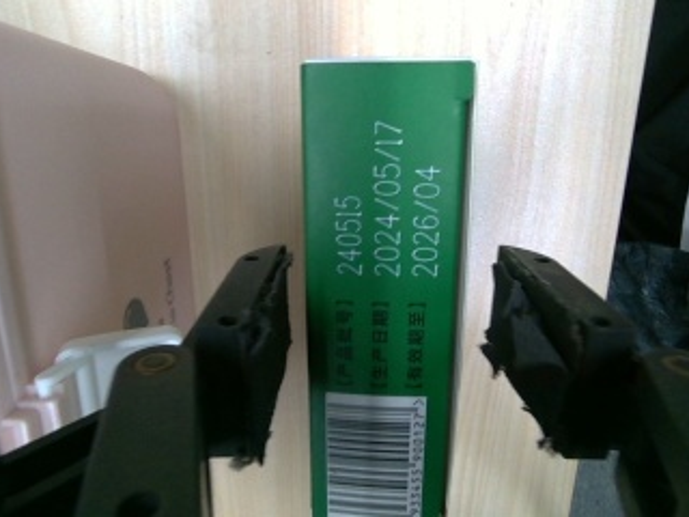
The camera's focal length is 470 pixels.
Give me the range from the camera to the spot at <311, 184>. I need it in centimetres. 8.9 cm
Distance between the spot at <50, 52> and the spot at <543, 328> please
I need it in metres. 0.146 m
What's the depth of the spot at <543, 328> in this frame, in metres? 0.084 m
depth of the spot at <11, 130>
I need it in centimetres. 11.1 cm
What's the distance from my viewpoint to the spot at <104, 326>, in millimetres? 149 mm
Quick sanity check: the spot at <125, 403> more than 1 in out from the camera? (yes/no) yes
